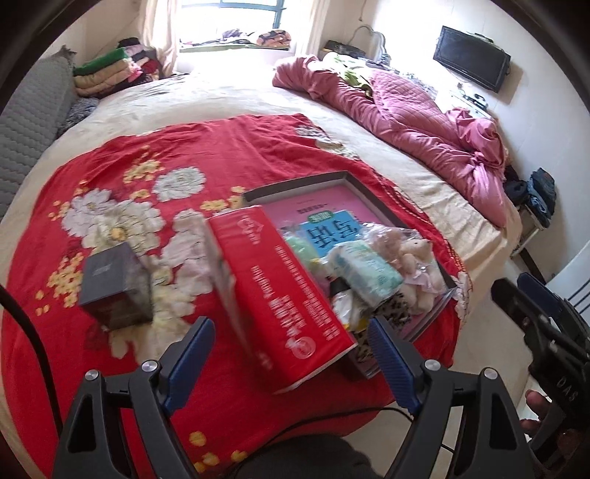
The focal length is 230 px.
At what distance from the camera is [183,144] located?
46.5 centimetres

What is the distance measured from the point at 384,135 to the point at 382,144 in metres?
0.056

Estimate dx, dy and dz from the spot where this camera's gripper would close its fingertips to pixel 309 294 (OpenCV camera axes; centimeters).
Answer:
(1.5, -0.2, 6.3)

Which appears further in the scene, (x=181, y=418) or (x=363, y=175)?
(x=363, y=175)

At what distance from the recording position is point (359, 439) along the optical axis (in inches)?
22.20

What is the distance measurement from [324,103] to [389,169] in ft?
1.833

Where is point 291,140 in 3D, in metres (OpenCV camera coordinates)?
(-0.003, -0.294, 0.517)

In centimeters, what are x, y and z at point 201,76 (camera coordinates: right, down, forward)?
(-61.6, -122.3, 106.6)

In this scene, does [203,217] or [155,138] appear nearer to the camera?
[203,217]

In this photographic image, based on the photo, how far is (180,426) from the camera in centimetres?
16.5

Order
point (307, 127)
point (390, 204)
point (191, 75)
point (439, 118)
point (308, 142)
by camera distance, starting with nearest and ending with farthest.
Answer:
point (390, 204)
point (308, 142)
point (307, 127)
point (439, 118)
point (191, 75)

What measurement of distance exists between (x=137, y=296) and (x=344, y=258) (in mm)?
232

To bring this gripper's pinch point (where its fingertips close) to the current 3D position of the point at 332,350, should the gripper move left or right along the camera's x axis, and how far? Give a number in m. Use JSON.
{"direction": "right", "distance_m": 0.032}

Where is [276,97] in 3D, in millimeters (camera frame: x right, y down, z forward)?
(-70, -697, 804)

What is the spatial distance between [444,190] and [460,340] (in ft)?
2.370

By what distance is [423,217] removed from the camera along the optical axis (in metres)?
0.411

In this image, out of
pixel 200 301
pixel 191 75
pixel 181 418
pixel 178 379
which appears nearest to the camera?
pixel 178 379

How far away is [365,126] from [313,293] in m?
0.782

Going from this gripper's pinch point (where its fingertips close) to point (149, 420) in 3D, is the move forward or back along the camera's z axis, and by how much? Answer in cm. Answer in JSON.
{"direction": "back", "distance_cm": 8.6}

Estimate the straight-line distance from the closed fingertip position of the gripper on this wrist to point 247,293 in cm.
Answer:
6.3

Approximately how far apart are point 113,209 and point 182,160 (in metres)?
0.189

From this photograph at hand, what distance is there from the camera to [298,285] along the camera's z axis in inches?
7.76

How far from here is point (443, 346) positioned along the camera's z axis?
0.274m

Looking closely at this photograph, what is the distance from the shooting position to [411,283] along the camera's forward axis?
0.235 meters

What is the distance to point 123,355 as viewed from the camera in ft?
0.645

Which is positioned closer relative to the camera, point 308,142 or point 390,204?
point 390,204

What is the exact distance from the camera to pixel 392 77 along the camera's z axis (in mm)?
767
